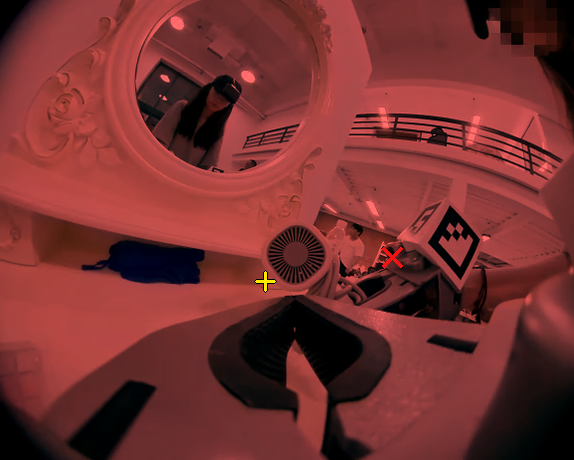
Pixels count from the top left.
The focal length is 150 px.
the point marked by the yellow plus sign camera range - 326 millimetres
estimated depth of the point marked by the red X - 167 millimetres
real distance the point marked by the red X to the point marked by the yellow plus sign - 255 millimetres
